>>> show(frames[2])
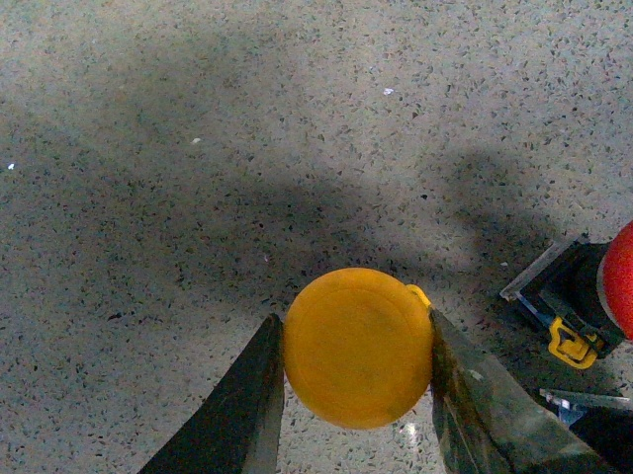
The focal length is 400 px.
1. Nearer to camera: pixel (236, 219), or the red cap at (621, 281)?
That's the red cap at (621, 281).
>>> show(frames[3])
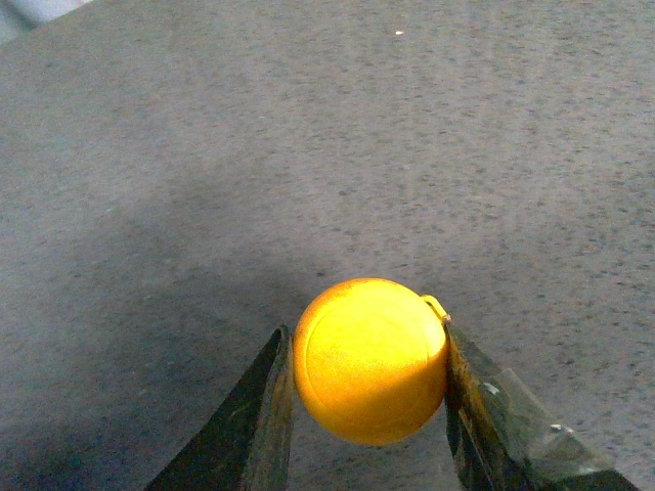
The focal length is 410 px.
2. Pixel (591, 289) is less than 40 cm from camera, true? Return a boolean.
true
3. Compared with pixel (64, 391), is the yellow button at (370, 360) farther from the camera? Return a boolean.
false
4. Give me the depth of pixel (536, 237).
Roughly 22.8 cm from the viewpoint.
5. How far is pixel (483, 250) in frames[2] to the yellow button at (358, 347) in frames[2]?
Around 9.7 cm, point to point.
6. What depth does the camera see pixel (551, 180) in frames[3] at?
Depth: 24.1 cm.
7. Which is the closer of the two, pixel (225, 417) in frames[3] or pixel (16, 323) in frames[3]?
Pixel (225, 417) in frames[3], by the look of it.
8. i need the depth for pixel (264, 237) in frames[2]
Approximately 17.8 cm.
